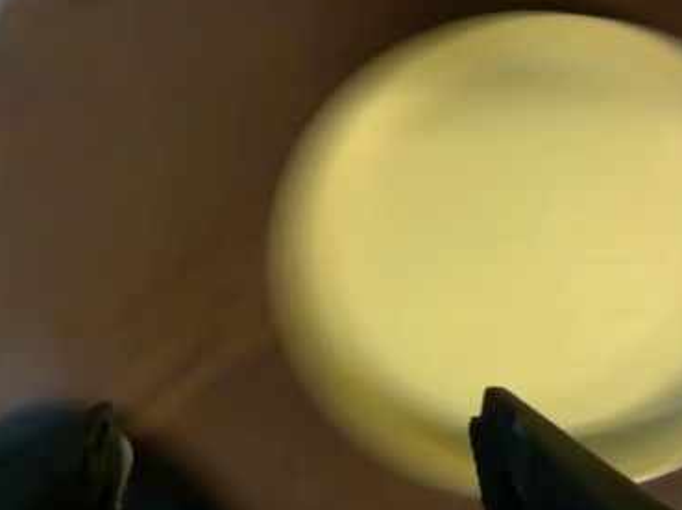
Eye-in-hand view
sensor-to-yellow plate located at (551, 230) distance	24 cm
side shift to align with the yellow plate	11 cm right
